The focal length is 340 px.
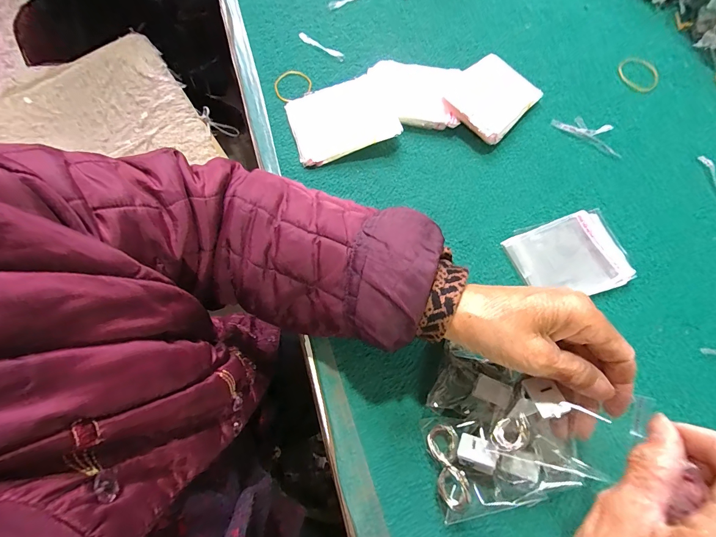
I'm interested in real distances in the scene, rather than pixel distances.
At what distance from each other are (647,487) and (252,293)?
10.43 inches

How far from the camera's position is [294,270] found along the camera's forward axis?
247mm

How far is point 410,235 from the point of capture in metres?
0.23

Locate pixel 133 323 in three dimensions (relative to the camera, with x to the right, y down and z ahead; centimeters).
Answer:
(-11.0, 2.7, 16.6)

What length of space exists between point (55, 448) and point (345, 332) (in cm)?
16.7

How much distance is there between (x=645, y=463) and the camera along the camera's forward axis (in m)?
0.18

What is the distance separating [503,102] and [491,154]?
0.187 feet

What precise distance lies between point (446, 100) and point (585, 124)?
155 mm

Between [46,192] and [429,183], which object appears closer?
[46,192]

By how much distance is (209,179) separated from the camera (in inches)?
10.32

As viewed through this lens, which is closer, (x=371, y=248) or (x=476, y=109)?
(x=371, y=248)

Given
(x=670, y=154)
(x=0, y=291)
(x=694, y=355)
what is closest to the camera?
(x=0, y=291)

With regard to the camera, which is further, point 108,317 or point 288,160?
point 288,160

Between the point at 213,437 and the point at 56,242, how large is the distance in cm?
13.9

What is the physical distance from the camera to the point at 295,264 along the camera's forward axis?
24.4cm

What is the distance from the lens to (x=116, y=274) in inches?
6.55

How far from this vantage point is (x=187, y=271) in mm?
252

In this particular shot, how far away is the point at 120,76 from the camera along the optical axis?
1.966ft

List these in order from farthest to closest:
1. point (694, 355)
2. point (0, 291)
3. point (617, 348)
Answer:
1. point (694, 355)
2. point (617, 348)
3. point (0, 291)

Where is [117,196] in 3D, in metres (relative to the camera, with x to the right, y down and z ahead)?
(-0.144, -0.043, 0.204)

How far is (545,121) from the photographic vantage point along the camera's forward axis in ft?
1.20

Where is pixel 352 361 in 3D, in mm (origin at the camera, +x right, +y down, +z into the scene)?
(-5, 79, 289)

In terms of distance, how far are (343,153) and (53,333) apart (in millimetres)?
279
